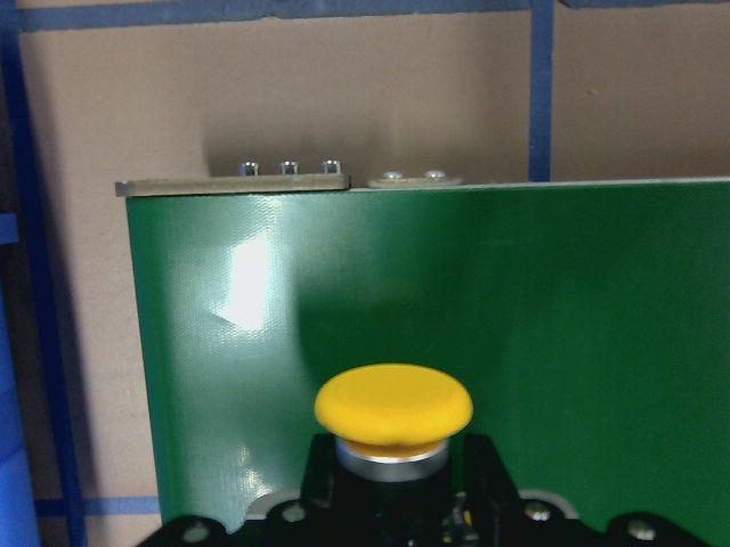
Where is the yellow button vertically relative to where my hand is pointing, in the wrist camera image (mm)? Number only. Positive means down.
-29
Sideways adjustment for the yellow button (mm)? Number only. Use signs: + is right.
-7
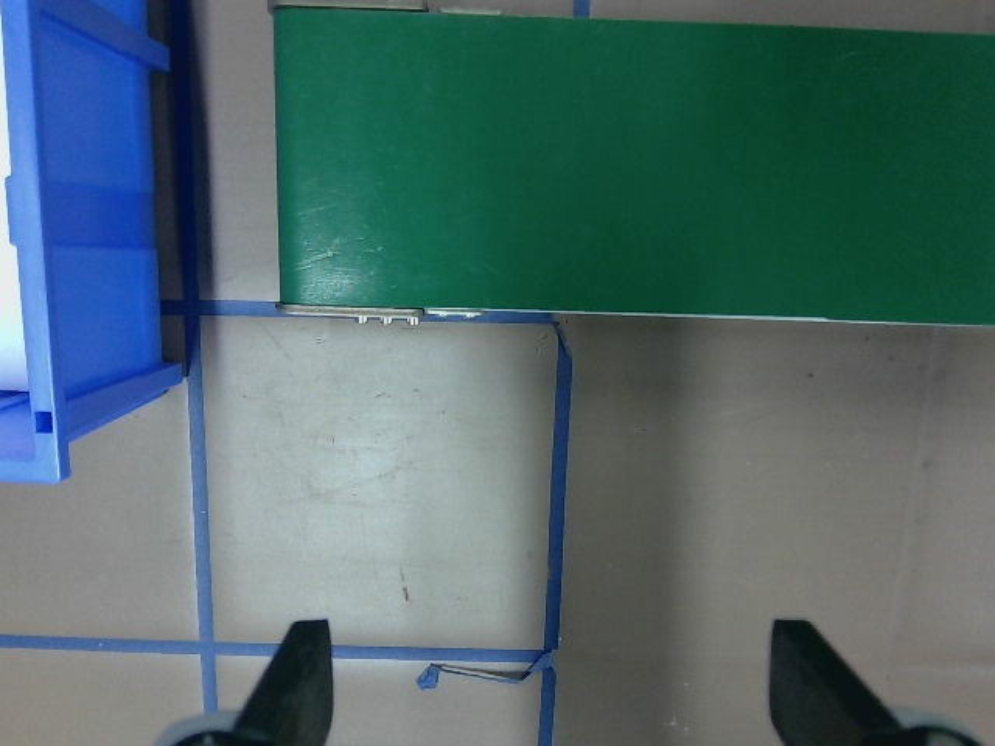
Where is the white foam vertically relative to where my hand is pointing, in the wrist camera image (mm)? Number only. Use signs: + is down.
-25
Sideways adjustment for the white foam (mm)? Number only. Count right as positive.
-315
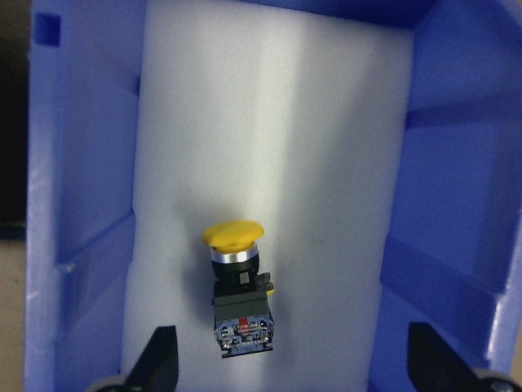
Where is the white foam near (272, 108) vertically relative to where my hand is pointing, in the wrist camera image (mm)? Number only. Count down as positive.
-104
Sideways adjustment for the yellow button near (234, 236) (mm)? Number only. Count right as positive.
-29
